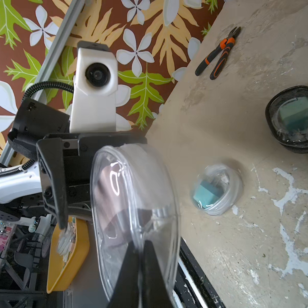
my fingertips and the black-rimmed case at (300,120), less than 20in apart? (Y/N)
Y

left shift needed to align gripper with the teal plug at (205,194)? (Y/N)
N

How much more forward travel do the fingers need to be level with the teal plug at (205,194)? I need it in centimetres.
That'd be 22.4cm.

